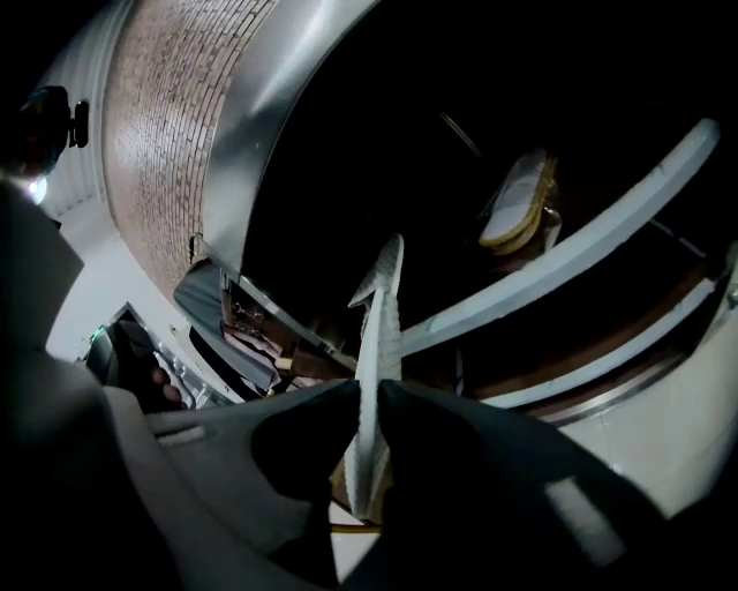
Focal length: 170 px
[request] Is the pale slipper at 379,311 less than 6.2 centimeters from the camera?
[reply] nope
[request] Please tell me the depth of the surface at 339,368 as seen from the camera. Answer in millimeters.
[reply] 308 millimeters
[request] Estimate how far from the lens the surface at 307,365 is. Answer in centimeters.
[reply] 28.7 centimeters
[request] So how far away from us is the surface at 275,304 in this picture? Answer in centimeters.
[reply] 21.9 centimeters
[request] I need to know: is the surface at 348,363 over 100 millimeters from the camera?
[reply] yep
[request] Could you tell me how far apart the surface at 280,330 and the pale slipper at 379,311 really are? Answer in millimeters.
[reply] 301 millimeters
